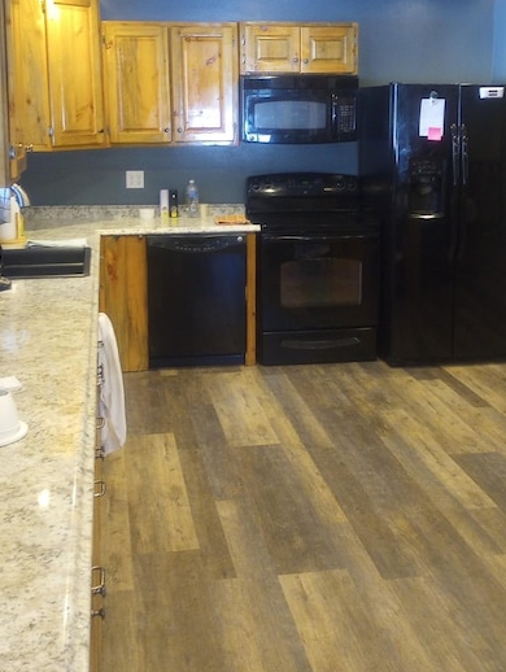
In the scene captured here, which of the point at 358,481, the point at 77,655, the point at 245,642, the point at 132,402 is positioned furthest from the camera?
the point at 132,402

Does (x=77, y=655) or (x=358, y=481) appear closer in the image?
(x=77, y=655)

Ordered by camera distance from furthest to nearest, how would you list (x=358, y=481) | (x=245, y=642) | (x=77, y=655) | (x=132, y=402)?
(x=132, y=402) → (x=358, y=481) → (x=245, y=642) → (x=77, y=655)

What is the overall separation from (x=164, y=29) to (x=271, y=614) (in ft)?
11.4

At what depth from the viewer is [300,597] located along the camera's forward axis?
110 inches

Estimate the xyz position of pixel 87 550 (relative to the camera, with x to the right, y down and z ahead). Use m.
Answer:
(-0.26, 0.34, 1.41)

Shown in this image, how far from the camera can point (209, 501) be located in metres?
3.44

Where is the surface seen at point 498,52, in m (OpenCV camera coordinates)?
(1.60, -1.84, 5.44)

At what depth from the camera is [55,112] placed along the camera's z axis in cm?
450

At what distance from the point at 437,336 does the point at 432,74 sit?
5.74ft

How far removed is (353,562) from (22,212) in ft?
10.3

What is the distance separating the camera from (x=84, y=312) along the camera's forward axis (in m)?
2.95

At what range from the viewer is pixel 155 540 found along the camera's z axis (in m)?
3.14

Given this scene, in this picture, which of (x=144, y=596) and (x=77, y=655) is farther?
(x=144, y=596)

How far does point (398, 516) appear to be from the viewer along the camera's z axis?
10.8 feet

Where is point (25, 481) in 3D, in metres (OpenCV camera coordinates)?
(-0.41, 0.26, 1.60)

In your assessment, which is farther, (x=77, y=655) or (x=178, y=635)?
(x=178, y=635)

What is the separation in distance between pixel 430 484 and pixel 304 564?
2.75 ft

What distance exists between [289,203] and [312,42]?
991 mm

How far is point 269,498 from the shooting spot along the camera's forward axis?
3.46m

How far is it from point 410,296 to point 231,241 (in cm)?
110

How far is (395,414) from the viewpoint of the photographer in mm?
4369

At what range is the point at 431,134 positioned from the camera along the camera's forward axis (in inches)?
189
